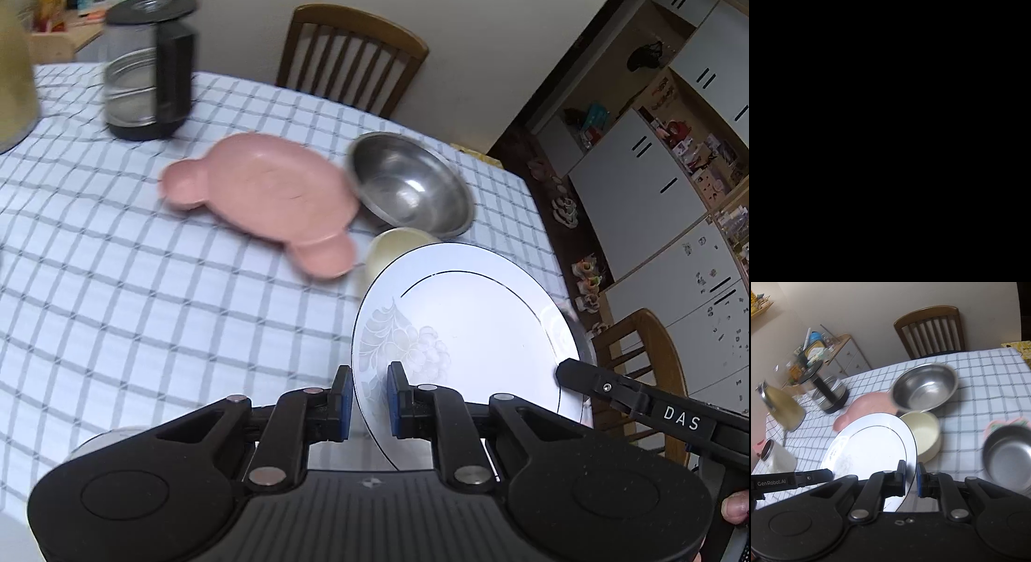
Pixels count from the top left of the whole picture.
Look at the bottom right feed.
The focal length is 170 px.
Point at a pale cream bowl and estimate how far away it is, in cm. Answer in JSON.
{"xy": [925, 434], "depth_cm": 39.4}
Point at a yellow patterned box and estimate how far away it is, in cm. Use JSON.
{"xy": [1025, 354], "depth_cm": 86.9}
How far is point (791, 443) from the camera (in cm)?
60.6
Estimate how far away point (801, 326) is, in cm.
100.9
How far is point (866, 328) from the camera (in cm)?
108.5
